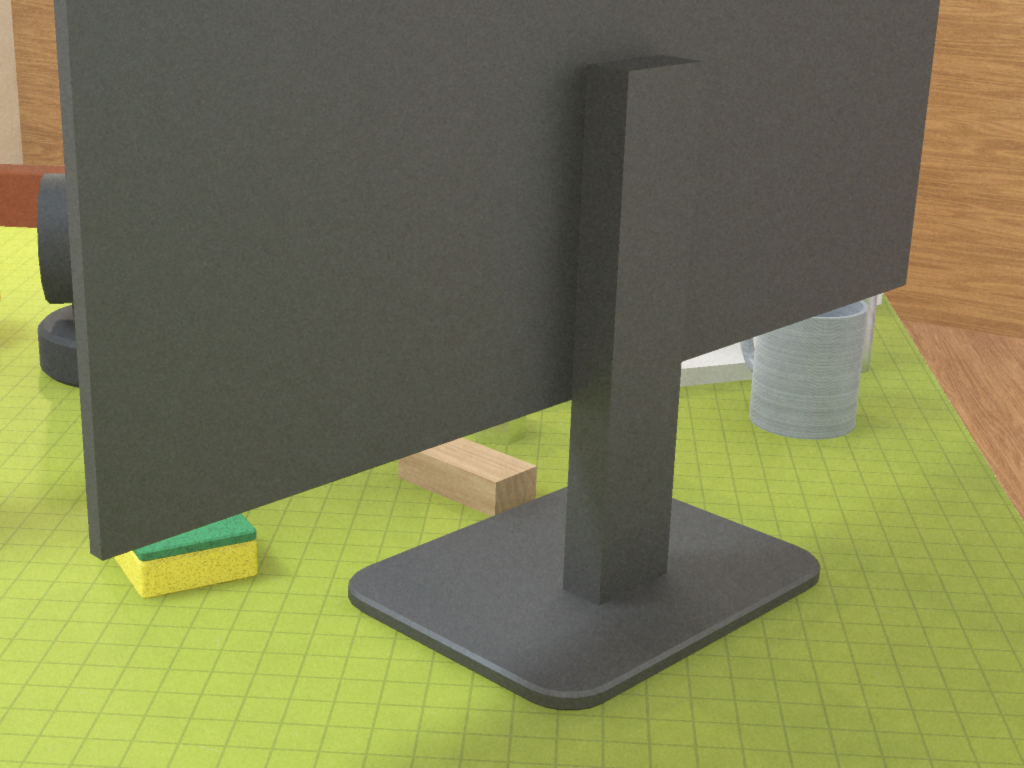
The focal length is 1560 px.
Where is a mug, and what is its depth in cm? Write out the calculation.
Pixel: (808, 374)
Opposite edges: (752, 381), (861, 367)
Span in the image = sqrt((861 - 752)**2 + (381 - 367)**2) = 110 px
Physical span ~ 7.2 cm
Depth = focal length * physical span / span in the image = 1560 * 7.2 / 110 = 102.1 cm
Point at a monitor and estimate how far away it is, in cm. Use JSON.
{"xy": [473, 278], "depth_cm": 70.4}
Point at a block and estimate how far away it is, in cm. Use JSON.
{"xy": [472, 475], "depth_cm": 92.1}
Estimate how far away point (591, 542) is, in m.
0.789
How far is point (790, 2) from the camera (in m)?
0.827
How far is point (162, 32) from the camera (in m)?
0.555
